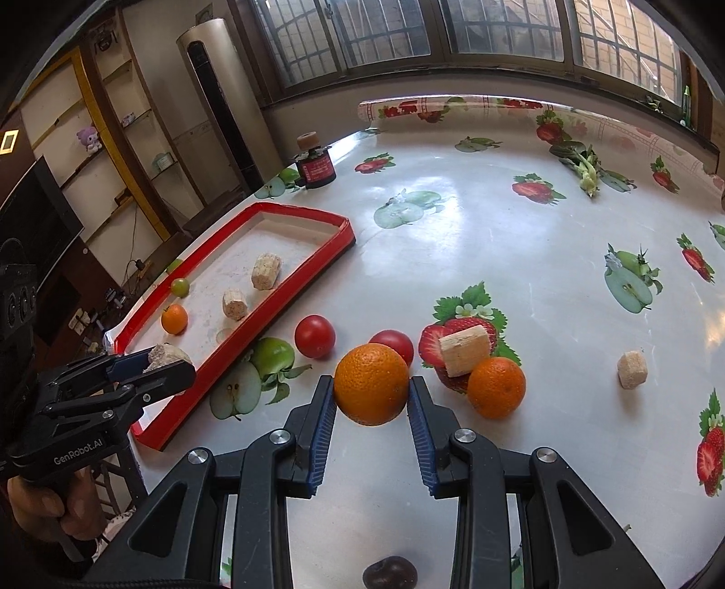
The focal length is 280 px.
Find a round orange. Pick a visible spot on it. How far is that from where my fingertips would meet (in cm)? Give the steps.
Where the fingertips would meet: pixel (371, 389), depth ≈ 12.9 cm
Round orange: pixel (372, 383), depth ≈ 10.7 cm
Ahead = object depth - fingertip depth = 10.7 - 12.9 = -2.2 cm
Right of the fingertips ≈ 0.0 cm
Down from the fingertips ≈ -0.8 cm
Straight-line distance = sqrt(ahead^2 + right^2 + down^2) = sqrt((-2.2)^2 + 0.0^2 + (-0.8)^2) = 2.3 cm
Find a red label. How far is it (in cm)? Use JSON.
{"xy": [316, 168], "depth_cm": 40.1}
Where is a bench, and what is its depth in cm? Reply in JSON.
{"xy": [453, 253], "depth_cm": 25.2}
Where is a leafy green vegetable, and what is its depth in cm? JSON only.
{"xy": [584, 167], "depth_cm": 28.1}
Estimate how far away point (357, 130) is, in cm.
145.5
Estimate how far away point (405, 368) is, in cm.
11.6
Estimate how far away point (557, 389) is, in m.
0.152
